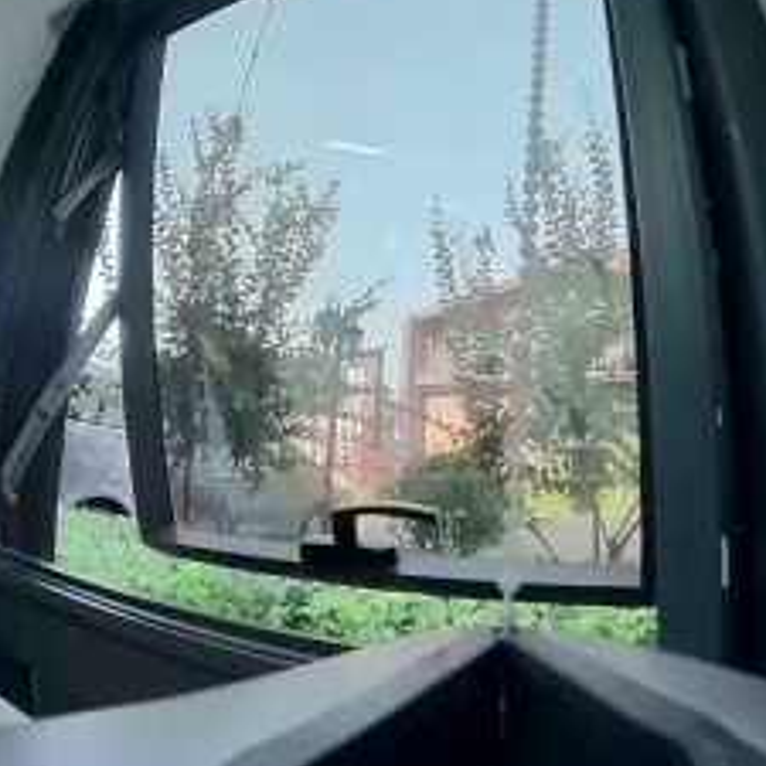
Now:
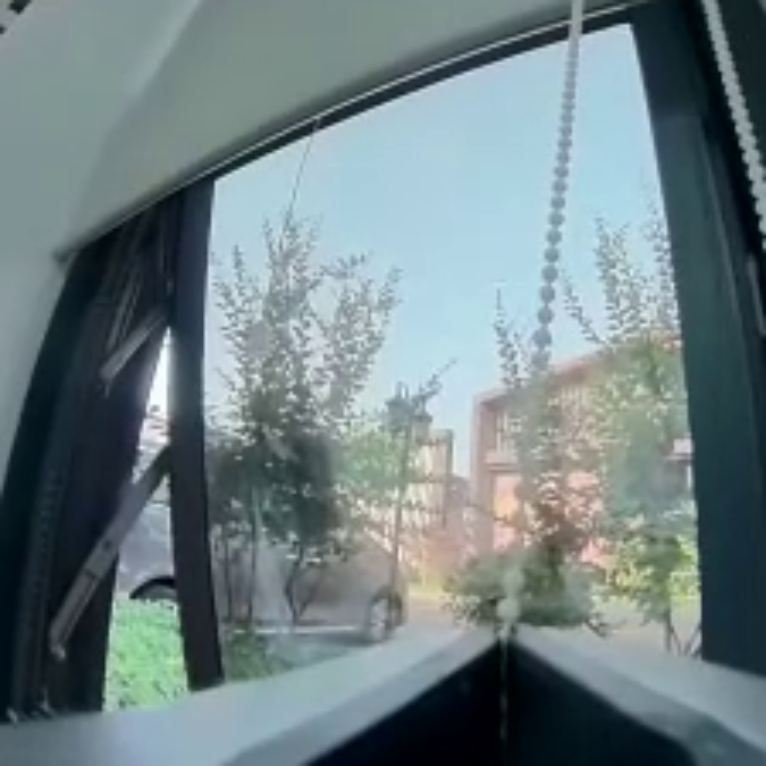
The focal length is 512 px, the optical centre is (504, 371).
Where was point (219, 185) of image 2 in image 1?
[171, 41]
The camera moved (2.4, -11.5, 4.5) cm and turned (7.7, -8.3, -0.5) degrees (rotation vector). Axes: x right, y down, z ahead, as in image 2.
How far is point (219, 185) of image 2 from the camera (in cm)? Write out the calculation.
Same point in image 1: (171, 41)
Lens distortion: too large to triangulate
Depth ≈ 69.5 cm
